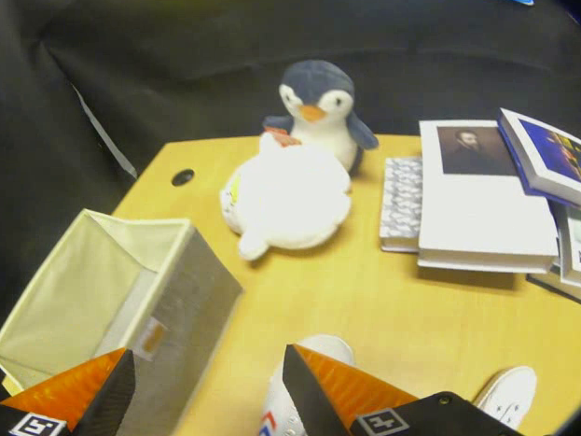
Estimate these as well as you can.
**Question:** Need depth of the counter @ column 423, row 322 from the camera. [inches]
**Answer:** Roughly 13.1 in from the viewpoint.

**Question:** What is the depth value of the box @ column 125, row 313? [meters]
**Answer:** About 0.388 m from the camera.

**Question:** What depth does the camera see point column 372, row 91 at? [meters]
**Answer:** Looks like 0.552 m.

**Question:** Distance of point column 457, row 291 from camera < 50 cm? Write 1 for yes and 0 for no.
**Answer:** 1

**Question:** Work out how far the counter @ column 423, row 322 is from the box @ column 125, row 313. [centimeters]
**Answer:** Around 41.7 cm.

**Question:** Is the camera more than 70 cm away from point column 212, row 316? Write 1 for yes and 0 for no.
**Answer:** 0

